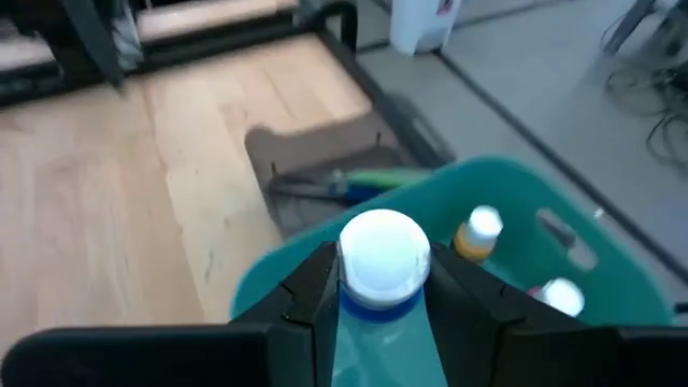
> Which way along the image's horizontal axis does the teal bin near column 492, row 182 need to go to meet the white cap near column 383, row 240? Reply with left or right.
Left
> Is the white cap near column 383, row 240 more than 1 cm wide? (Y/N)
Y
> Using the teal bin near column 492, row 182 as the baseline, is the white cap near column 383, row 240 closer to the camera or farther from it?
Closer
